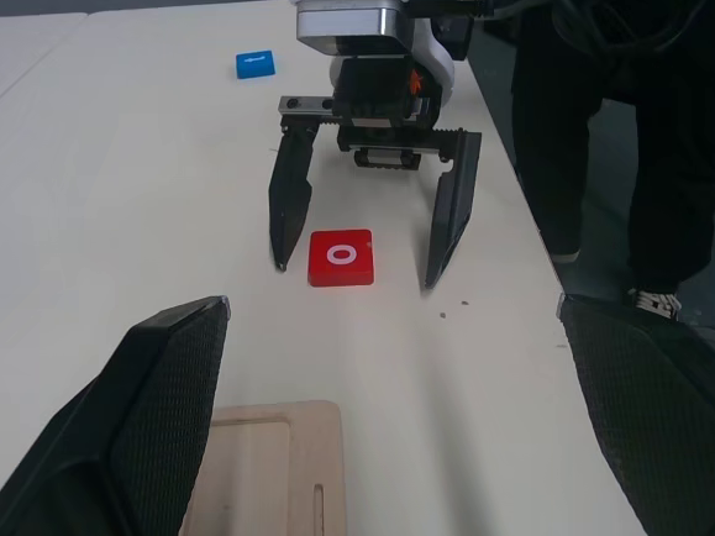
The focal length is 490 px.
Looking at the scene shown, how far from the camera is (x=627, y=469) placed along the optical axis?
0.079 meters

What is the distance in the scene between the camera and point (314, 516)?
0.172m

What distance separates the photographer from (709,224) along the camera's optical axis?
2.857 feet

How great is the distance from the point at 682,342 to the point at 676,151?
36.53 inches

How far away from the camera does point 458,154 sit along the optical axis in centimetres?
24.8

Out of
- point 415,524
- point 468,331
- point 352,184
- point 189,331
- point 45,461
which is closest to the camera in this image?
point 45,461

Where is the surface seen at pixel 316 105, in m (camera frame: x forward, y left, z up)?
(0.249, 0.021, 0.083)

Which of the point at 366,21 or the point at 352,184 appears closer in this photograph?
the point at 366,21

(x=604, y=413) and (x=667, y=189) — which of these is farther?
(x=667, y=189)

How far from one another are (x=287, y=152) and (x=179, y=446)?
0.207 metres

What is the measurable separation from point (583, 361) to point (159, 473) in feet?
0.257

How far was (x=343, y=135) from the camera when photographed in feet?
0.876

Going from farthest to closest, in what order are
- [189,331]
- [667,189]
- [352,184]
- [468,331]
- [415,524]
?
[667,189] > [352,184] > [468,331] > [415,524] > [189,331]

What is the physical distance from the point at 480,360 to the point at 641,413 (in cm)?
14.4

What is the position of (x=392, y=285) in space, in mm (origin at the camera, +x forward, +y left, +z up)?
(251, -18, -9)

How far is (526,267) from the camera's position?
0.840ft

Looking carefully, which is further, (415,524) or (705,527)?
(415,524)

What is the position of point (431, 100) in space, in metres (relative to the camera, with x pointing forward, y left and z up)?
(0.245, -0.037, 0.084)

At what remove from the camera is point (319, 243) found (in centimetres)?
26.6

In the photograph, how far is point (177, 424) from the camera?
2.93 inches

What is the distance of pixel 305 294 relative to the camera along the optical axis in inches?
9.86

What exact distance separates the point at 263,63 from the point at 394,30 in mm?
303

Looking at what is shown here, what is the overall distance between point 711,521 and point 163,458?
7.4 cm
